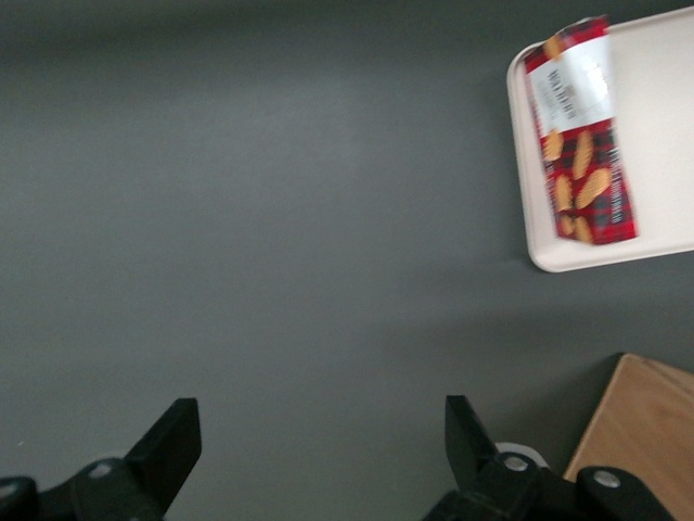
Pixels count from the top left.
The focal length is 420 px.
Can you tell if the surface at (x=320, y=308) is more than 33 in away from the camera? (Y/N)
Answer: N
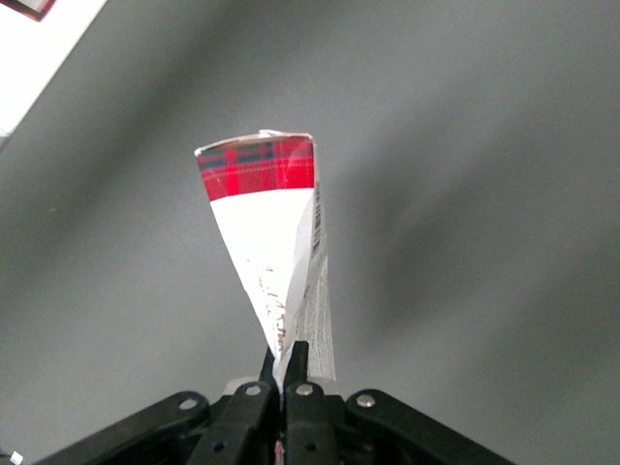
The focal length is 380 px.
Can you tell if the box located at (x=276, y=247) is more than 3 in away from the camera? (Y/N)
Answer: Y
